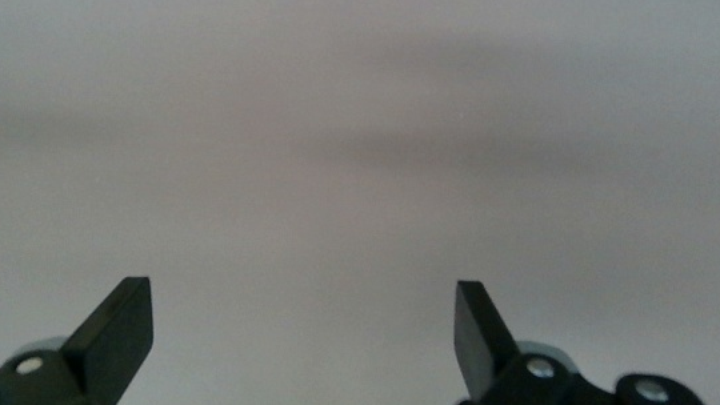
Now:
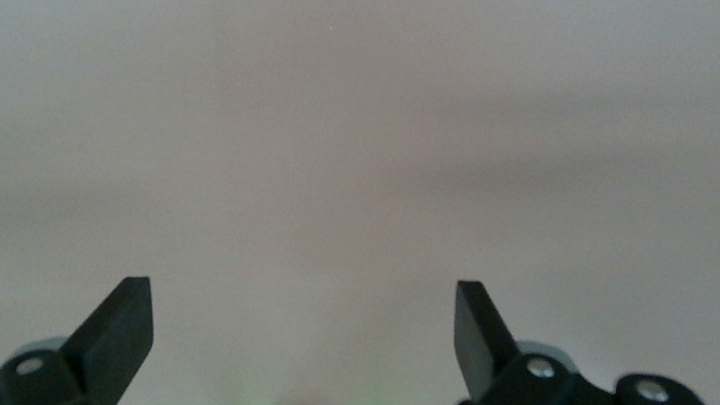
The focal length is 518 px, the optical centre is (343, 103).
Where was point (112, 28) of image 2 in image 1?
[217, 92]
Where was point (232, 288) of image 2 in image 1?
[311, 371]
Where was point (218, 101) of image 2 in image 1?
[325, 181]
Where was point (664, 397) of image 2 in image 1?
on the gripper
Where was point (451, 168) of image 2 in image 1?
[564, 267]
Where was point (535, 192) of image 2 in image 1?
[647, 297]
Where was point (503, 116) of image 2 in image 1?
[629, 219]
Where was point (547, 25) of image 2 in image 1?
[694, 130]
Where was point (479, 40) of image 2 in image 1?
[619, 139]
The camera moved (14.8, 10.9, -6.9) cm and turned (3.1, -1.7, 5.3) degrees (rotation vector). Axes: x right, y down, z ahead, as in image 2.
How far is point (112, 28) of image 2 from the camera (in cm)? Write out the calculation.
In image 1: (217, 92)
Lens distortion: small
Corrected for the turn = (217, 92) rotated by (-3.1, 1.7, -5.3) degrees = (234, 131)
Parallax in x = 234 - 112 = 122 px
Pixels from centre = 234 - 343 = -109 px
Depth = (focal length × move right - pixels from centre × move ahead) / parallax = (518 × 14.8 - (-109) × (-6.9)) / 122 = (7666.4 - 752.1) / 122 = 6914.3 / 122 = 56.7 cm
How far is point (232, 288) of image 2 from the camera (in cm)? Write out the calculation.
In image 1: (311, 371)
Lens distortion: small
Corrected for the turn = (311, 371) rotated by (-3.1, 1.7, -5.3) degrees = (353, 409)
Parallax in x = 353 - 232 = 121 px
Pixels from centre = 353 - 343 = 10 px
Depth = (focal length × move right - pixels from centre × move ahead) / parallax = (518 × 14.8 - 10 × (-6.9)) / 121 = (7666.4 - (-69)) / 121 = 7735.4 / 121 = 63.9 cm
